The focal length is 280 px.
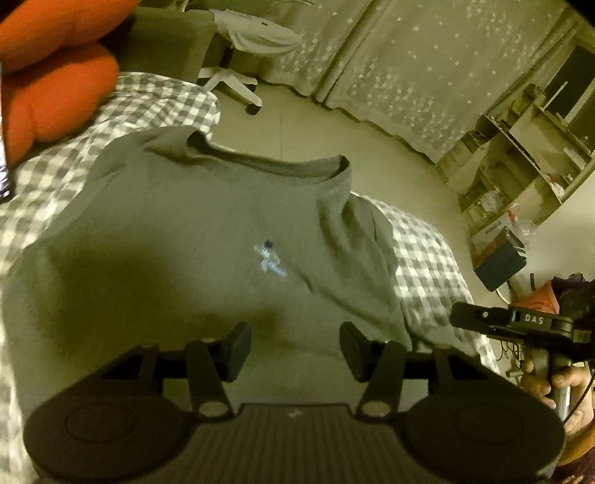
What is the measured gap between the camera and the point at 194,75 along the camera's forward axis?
472 millimetres

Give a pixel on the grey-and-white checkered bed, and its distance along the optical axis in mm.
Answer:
(424, 257), 400 mm

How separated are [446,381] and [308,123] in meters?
1.569

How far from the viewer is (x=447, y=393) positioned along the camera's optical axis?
61mm

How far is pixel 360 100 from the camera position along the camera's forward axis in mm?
1539

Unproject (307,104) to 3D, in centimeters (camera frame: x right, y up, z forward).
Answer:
(9.0, 100.1, 158.9)

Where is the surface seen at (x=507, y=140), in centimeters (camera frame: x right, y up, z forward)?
(165.5, 93.1, 153.4)

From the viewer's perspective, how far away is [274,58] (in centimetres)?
132.2

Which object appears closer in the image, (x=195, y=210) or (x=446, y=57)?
(x=195, y=210)

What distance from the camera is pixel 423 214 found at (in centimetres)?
140.3

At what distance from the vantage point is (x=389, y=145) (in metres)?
1.794

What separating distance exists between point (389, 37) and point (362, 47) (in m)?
0.184

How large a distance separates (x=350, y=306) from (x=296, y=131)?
1243 millimetres

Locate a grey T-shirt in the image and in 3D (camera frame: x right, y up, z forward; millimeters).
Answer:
[179, 231], at (-99, 26, 226)

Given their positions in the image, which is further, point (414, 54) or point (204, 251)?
point (414, 54)

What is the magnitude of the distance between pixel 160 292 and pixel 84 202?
10.5 centimetres

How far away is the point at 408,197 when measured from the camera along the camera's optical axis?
142.8 cm

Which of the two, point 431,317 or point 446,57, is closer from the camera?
point 431,317

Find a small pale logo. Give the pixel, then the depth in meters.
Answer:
(270, 259), 0.258 meters

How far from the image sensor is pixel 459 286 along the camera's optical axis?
41.3 cm
